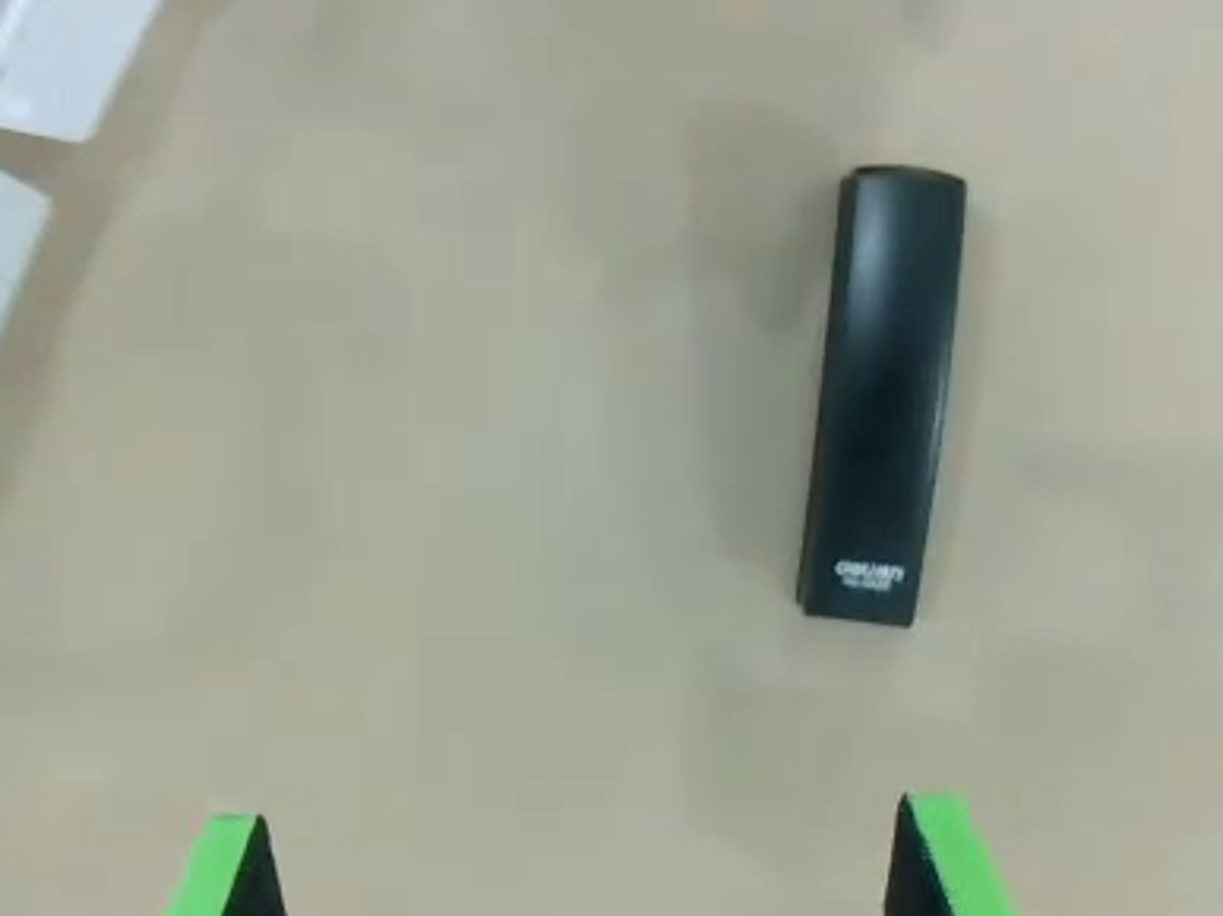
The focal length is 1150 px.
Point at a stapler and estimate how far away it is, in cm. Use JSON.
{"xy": [883, 390], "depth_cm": 26.2}
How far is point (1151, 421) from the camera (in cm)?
29.1
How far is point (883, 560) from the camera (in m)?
0.271
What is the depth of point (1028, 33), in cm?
29.2
